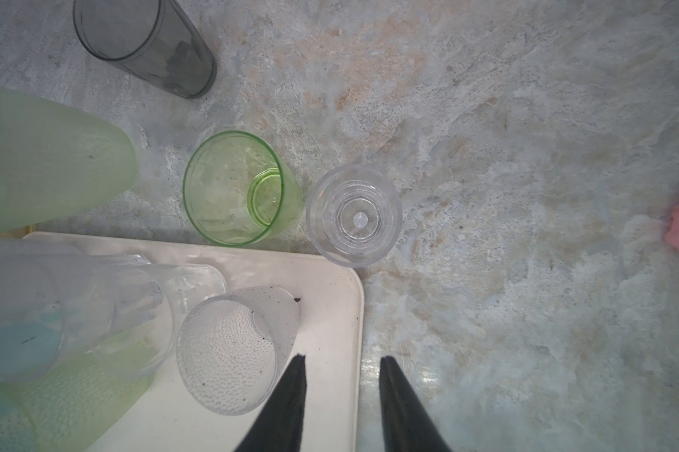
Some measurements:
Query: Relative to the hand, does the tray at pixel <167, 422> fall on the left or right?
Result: With respect to the fingers, the tray at pixel <167, 422> is located on the left.
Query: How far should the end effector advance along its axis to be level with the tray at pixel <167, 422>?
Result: Ignoring sideways offset, the tray at pixel <167, 422> is ahead of the fingertips along the approach axis by 0.09 metres.
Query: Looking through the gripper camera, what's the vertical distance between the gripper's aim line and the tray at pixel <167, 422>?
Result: In tool coordinates, the vertical delta from the gripper's pointing axis to the tray at pixel <167, 422> is 0.20 metres down.
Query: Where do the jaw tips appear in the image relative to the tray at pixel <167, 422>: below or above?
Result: The jaw tips appear above the tray at pixel <167, 422> in the image.
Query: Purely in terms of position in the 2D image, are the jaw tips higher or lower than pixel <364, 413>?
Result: In the 2D image, the jaw tips appear higher than pixel <364, 413>.
